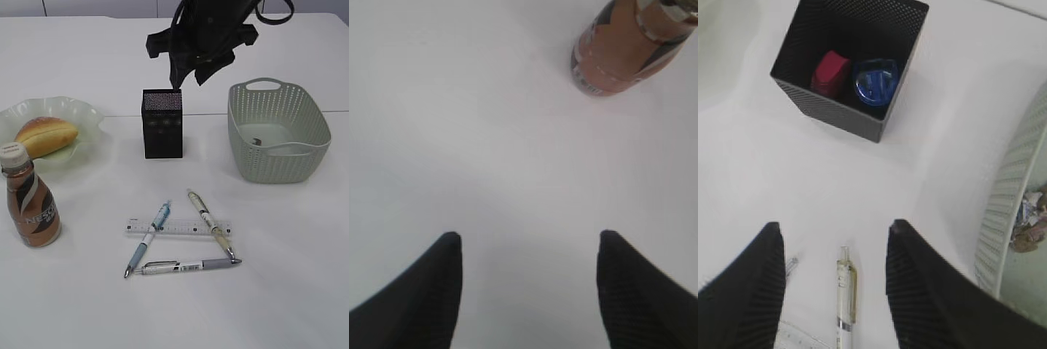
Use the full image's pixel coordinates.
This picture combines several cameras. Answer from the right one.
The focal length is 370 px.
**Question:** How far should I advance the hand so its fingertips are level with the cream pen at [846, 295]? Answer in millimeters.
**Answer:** 125 mm from the fingertips.

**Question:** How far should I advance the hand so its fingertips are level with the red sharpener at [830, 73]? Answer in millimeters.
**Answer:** 179 mm from the fingertips.

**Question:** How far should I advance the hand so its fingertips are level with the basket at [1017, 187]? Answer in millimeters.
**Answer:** 90 mm from the fingertips.

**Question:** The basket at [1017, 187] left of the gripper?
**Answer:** No.

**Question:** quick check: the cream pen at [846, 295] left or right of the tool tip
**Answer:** Right for the cream pen at [846, 295].

